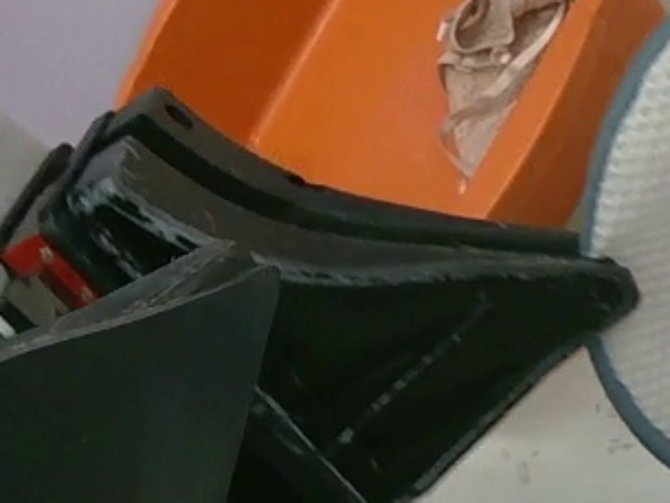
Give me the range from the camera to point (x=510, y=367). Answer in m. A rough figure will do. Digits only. 0.22
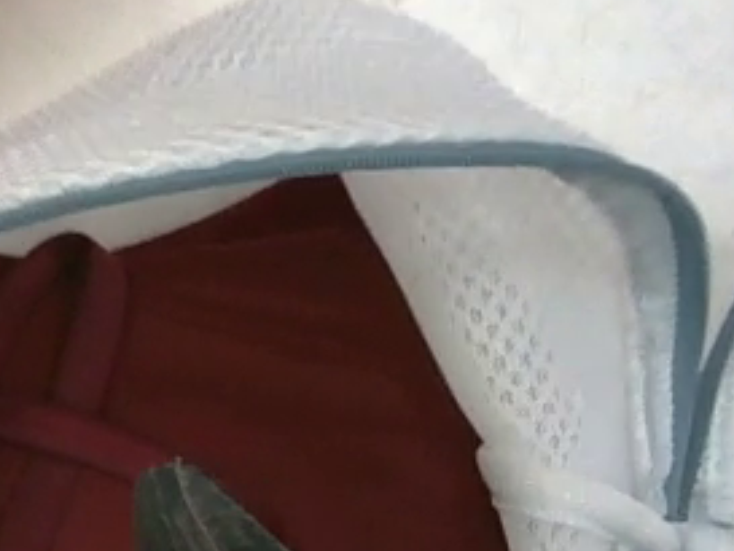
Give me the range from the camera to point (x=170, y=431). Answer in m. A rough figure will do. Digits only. 0.26
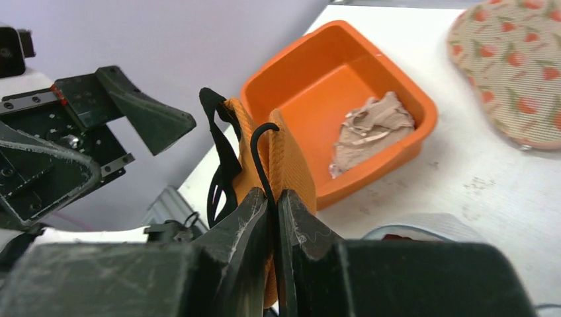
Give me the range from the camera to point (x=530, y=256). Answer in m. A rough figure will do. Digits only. 0.35
